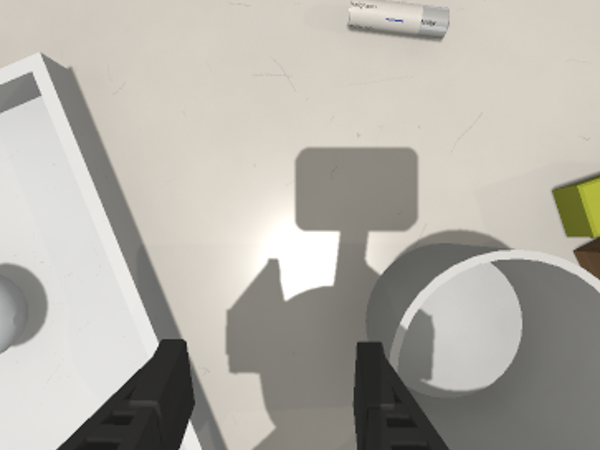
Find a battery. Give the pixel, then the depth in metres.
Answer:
[399, 17], 0.216 metres

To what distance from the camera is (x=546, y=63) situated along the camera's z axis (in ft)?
0.735

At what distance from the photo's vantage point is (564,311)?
174 mm

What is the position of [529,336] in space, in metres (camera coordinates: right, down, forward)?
(0.116, 0.056, 0.209)

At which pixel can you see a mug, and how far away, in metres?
(513, 364), 0.216 metres

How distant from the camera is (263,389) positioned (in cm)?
23.2

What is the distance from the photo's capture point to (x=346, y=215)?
0.755 feet

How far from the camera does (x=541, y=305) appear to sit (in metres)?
0.193

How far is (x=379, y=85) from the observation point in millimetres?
230

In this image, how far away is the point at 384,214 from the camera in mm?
229

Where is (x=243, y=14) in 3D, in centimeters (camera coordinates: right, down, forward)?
(-2.9, -11.3, 23.6)

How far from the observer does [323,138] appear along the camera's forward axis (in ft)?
0.760
